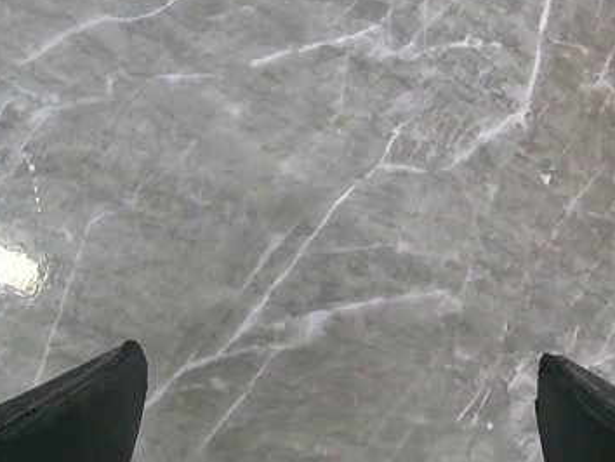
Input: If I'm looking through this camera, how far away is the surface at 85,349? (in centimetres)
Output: ~28.6 centimetres
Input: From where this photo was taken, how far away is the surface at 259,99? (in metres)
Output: ~0.342 metres
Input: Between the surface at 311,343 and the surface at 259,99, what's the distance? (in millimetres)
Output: ~122 millimetres
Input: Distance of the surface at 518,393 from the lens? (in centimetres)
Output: ~37.8 centimetres
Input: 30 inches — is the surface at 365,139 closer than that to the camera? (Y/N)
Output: Y
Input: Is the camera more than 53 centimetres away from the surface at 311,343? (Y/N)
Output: N
